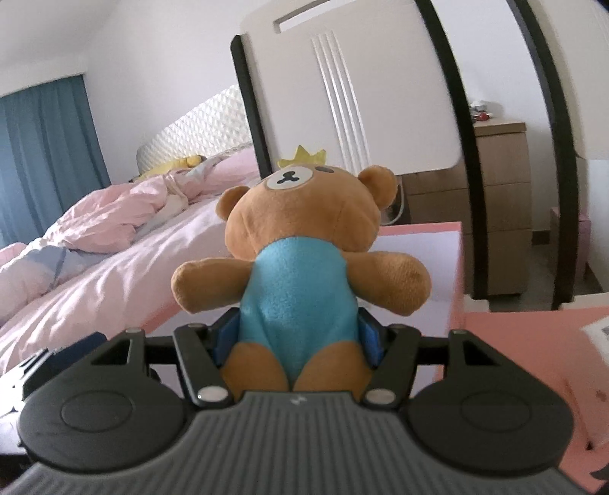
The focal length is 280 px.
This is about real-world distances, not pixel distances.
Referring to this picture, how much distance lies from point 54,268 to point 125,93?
2.124m

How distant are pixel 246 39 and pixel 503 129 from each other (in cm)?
67.5

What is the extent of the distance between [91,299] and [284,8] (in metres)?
0.516

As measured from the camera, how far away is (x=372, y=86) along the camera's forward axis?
1.070ft

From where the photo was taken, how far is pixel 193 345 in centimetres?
8.0

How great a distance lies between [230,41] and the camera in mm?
1251

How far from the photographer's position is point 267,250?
14.5 centimetres

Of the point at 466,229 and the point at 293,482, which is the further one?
the point at 466,229

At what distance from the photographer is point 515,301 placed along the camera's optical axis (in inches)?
29.31

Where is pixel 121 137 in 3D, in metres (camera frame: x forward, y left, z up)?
(2.126, 1.610, 1.004)

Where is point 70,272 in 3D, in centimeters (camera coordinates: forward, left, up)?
(52.8, 54.8, -6.3)

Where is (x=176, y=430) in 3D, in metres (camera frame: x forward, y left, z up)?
(0.043, 0.023, -0.036)

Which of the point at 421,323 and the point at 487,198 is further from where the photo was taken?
the point at 487,198

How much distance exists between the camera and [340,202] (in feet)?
0.513

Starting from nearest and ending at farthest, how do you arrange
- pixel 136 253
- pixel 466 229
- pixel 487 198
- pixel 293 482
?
pixel 293 482
pixel 136 253
pixel 487 198
pixel 466 229

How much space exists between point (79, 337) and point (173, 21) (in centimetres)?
205.8

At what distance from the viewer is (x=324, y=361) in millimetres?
98

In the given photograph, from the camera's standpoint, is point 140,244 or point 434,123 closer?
point 434,123

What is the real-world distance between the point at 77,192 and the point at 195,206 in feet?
8.130

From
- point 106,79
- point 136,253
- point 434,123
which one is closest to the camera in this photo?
point 434,123

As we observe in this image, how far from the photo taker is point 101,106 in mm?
2153

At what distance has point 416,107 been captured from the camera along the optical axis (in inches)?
12.06

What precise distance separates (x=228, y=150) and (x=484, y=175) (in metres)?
1.215
